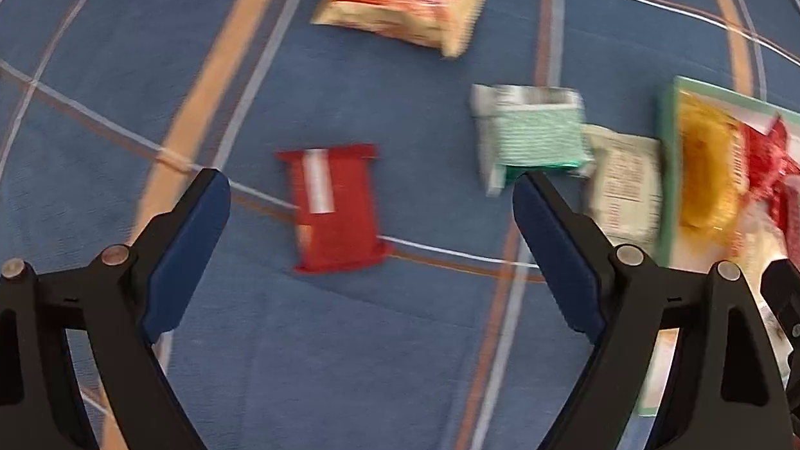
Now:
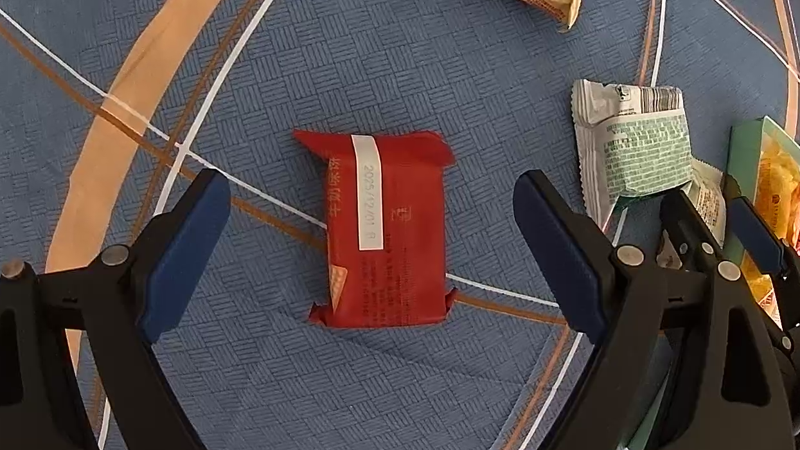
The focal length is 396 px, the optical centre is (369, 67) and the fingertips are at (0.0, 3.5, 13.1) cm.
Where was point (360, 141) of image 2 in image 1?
[313, 152]
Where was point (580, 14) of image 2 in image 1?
[472, 43]
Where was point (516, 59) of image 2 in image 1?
[425, 86]
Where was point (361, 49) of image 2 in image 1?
[317, 99]
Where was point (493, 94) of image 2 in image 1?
[410, 112]
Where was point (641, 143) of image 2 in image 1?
[527, 126]
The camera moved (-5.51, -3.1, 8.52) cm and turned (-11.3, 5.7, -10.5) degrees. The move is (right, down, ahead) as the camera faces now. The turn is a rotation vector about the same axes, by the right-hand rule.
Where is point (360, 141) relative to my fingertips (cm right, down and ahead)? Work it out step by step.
In image 1: (313, 152)
Lens distortion: small
With the camera's turn undone = (313, 152) rotated by (11.3, -5.7, 10.5) degrees = (266, 59)
Disparity in x = 266 - 360 = -94 px
Pixels from centre = 266 - 369 = -103 px
Depth = (focal length * move right - pixels from centre * move ahead) / disparity = (396 * (-5.51) - (-103) * 8.52) / (-94) = (-2181.96 - (-877.56)) / (-94) = -1304.4 / (-94) = 13.9 cm
Right of the camera = (x - centre x) * depth / focal length = (360 - 369) * 13.9 / 396 = -0.3 cm
Down from the camera = (y - centre y) * depth / focal length = (141 - 67) * 13.9 / 396 = 2.6 cm
Offset = (right, down, depth) - fingertips = (-0.3, 2.6, 13.9) - (0.0, 3.5, 13.1) = (-0.3, -0.9, 0.8) cm
Between the fingers? maybe
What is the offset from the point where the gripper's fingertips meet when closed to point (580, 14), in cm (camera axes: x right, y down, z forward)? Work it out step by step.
In image 1: (472, 43)
Lens distortion: too large to triangulate
Estimated depth: about 18.2 cm
Right of the camera: about 10.9 cm
Down from the camera: about -2.7 cm
Offset = (right, down, depth) - fingertips = (10.9, -2.7, 18.2) - (0.0, 3.5, 13.1) = (10.9, -6.2, 5.1) cm
Between the fingers? no
